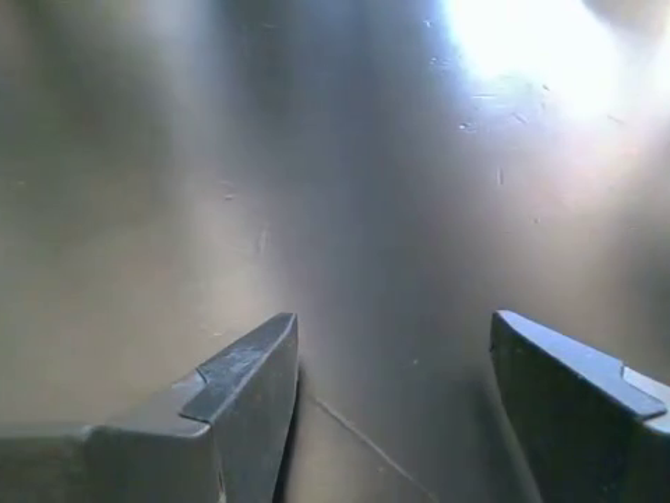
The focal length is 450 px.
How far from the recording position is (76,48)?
8.34 inches

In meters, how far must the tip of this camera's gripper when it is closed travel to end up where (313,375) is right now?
0.026

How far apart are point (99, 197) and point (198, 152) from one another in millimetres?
36

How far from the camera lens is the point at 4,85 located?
7.59 inches

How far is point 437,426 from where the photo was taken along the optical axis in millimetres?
108

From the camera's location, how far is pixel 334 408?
0.363 feet

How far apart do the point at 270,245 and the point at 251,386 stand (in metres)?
0.074

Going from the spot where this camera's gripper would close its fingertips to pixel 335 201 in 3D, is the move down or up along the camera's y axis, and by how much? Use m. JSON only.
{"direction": "up", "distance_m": 0.036}

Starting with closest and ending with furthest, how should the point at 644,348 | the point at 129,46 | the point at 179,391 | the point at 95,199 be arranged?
the point at 179,391, the point at 644,348, the point at 95,199, the point at 129,46

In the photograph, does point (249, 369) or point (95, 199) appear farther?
point (95, 199)

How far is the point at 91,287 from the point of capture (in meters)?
0.132

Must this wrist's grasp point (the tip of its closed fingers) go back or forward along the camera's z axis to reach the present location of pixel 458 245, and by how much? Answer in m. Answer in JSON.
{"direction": "forward", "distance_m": 0.035}

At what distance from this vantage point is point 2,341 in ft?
0.400

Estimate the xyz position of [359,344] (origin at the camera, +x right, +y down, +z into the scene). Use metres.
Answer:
(0.007, 0.025, 0.121)

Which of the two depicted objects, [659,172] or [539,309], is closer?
[539,309]

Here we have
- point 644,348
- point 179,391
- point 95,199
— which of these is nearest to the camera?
point 179,391

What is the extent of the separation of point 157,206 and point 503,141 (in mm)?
130

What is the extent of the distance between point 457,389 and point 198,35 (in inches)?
7.90

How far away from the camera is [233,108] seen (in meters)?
0.185

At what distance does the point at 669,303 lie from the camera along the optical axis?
0.426 feet

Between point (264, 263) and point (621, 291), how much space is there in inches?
4.27

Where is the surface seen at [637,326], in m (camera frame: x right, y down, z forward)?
(0.087, 0.021, 0.125)

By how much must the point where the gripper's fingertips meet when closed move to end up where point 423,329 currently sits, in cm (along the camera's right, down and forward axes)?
(0.9, 0.3, 1.6)

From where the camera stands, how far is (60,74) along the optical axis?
199 mm

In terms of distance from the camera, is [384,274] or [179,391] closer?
[179,391]

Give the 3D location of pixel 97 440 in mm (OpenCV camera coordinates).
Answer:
(-19, 15, 37)

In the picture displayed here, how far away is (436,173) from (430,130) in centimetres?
2.5
